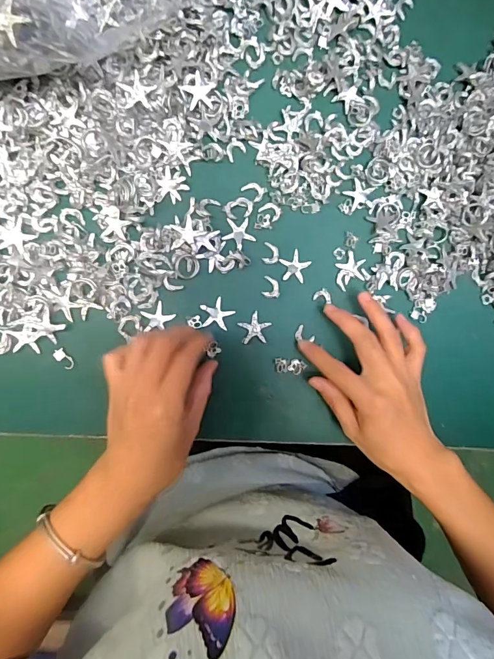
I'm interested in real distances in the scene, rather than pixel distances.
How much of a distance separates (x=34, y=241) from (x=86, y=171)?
0.070 m

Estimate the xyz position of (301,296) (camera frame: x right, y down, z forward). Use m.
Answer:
(0.049, -0.030, 0.351)

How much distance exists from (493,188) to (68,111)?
0.369 meters

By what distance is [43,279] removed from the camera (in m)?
0.318

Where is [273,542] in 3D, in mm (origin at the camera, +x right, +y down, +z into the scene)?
(19, 157, 290)

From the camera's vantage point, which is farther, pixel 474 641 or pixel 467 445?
pixel 467 445

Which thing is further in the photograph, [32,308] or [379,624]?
[32,308]

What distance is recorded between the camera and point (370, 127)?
353 mm

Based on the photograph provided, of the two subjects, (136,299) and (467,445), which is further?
(467,445)

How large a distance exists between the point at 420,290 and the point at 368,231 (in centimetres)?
7.3

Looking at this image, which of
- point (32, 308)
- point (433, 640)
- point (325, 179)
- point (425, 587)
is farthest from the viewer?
point (325, 179)

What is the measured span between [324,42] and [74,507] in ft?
1.435

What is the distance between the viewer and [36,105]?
308 millimetres

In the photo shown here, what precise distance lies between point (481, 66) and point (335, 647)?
0.468m

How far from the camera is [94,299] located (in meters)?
0.326

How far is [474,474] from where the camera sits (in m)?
1.297

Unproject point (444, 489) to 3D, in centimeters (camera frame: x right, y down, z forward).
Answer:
(15.8, 12.8, 31.1)

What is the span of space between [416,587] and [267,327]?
0.684 feet

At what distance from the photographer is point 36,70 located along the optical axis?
0.912 feet

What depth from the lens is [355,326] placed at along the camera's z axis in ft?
1.049

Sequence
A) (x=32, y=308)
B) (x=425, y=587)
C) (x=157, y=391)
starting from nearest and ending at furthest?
(x=425, y=587) < (x=157, y=391) < (x=32, y=308)

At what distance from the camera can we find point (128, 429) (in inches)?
10.67

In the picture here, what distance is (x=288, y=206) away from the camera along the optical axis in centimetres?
34.7
